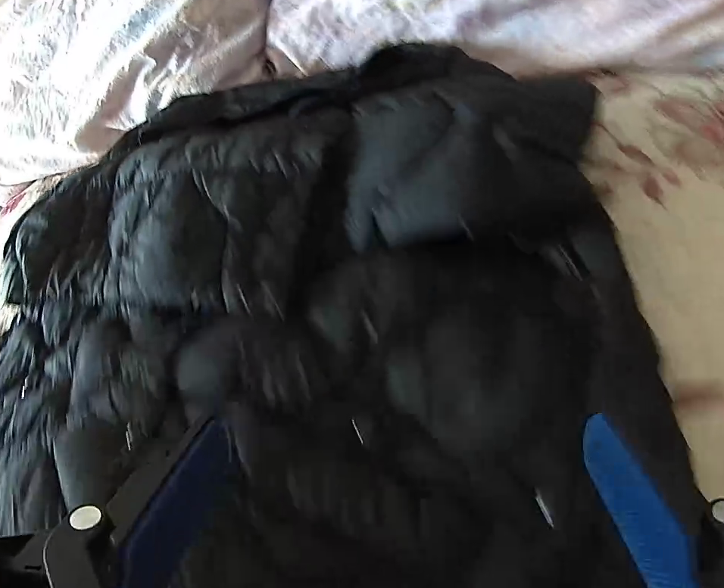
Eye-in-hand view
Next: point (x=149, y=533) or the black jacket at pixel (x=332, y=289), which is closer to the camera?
point (x=149, y=533)
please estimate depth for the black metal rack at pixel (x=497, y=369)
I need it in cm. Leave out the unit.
not in the image
